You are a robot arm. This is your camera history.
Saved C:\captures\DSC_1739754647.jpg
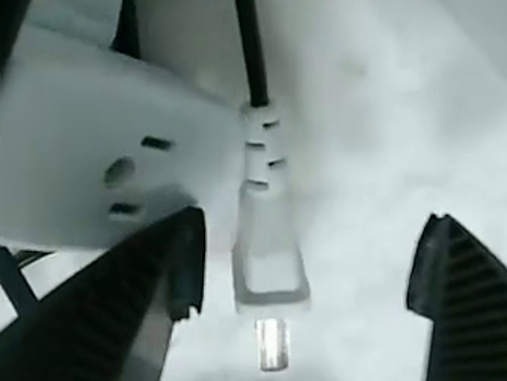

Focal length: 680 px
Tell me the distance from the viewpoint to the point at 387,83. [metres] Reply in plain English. 0.134 metres or so.
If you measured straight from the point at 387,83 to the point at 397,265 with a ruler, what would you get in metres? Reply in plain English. Around 0.045 metres, point to point.
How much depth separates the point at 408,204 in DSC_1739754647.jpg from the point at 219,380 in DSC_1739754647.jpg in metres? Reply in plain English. It's 0.026 metres deeper.
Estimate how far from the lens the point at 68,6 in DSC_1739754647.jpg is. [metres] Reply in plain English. It's roughly 0.117 metres from the lens.
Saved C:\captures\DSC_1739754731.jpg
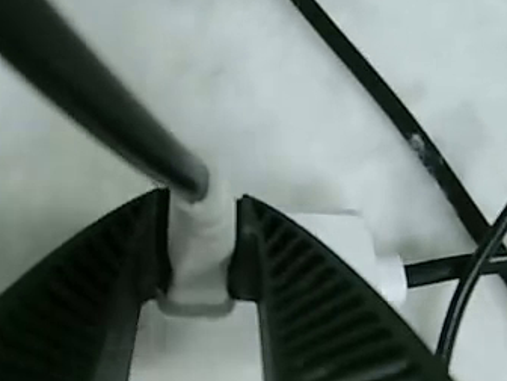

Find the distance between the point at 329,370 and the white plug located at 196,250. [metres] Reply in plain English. Best guess: 0.042 metres.
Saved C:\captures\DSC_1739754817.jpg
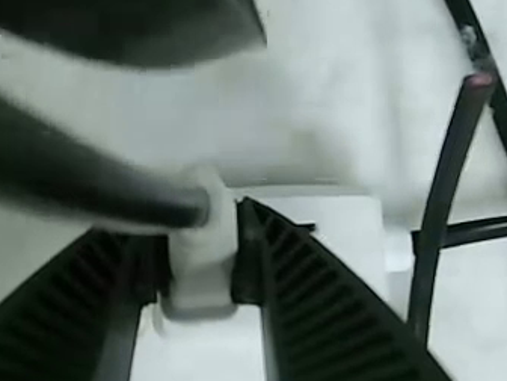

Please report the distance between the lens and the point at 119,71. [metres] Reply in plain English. Roughly 0.129 metres.
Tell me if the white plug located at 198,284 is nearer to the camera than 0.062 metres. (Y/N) N
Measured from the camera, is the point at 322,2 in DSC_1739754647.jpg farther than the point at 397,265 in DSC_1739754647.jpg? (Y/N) N
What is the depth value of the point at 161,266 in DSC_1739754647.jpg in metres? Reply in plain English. Maybe 0.114 metres.
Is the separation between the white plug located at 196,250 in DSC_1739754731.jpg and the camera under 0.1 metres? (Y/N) N
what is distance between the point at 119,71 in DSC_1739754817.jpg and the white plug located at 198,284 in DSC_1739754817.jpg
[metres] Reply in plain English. Somewhere around 0.043 metres.
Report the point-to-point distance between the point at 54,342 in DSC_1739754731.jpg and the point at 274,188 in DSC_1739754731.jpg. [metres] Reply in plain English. roughly 0.087 metres
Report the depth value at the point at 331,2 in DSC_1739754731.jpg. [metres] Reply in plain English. I'd say 0.187 metres.
